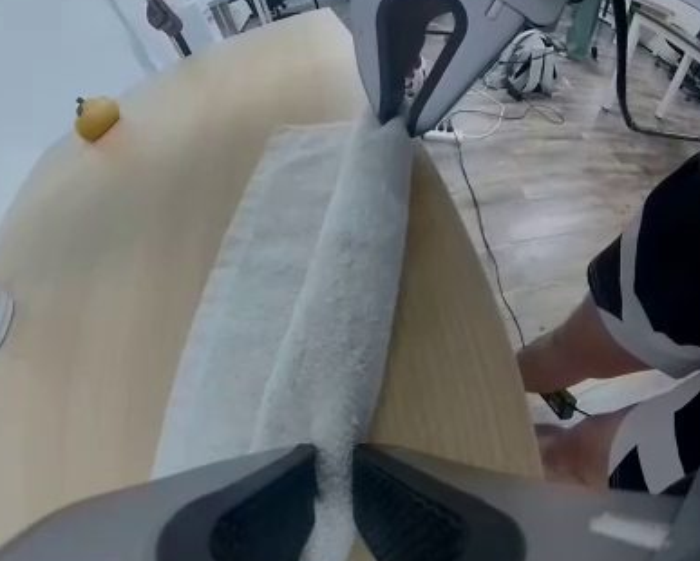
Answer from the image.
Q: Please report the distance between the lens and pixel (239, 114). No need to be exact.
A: 285 millimetres
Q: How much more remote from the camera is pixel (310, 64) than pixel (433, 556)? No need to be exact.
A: 279 millimetres
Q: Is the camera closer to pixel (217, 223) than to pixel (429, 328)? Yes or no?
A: no
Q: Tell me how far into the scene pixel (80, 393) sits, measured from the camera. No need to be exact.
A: 144 millimetres
